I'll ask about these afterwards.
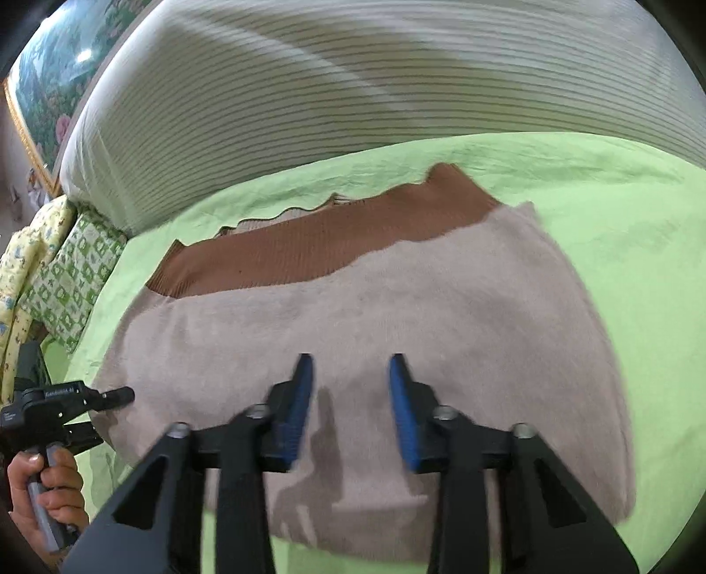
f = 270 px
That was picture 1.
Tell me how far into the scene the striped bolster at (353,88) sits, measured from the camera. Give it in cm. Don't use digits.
Twenty-two centimetres.
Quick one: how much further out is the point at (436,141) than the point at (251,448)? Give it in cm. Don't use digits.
Eighteen centimetres.
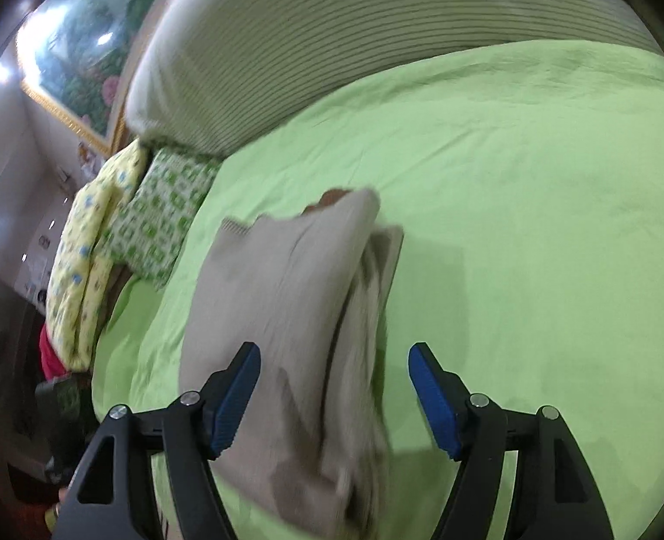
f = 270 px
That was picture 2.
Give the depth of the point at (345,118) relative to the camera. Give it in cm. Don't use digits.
Thirty-one centimetres.
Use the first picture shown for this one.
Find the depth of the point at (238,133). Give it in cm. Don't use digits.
Twenty-seven centimetres.
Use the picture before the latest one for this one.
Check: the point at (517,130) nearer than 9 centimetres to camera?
No.
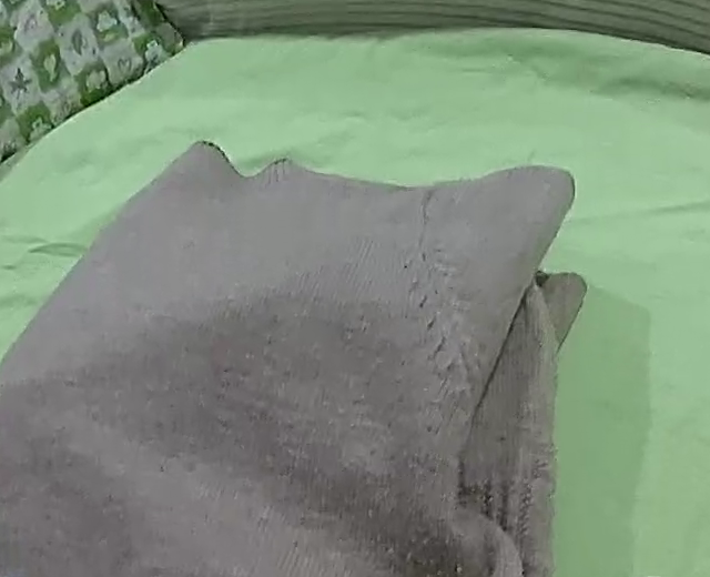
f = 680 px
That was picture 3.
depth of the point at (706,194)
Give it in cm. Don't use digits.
Thirty-four centimetres.
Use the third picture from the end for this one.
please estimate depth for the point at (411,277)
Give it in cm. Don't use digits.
Seventeen centimetres.
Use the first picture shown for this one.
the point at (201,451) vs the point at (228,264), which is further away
The point at (228,264).
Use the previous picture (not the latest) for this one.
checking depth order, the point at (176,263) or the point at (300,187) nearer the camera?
The point at (300,187).
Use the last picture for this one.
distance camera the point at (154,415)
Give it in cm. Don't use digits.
Twenty-one centimetres.
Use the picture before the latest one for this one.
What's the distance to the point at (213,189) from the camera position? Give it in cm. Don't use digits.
Fifty centimetres.
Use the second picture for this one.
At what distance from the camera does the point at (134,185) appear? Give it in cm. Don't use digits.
Fifty-one centimetres.
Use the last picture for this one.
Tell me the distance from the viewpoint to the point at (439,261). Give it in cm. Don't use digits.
Twenty-three centimetres.
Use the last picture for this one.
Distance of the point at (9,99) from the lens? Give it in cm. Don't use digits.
Fifty-seven centimetres.
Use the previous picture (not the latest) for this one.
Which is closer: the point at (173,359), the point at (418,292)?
The point at (418,292).
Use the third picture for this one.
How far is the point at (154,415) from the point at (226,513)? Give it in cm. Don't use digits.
Four centimetres.
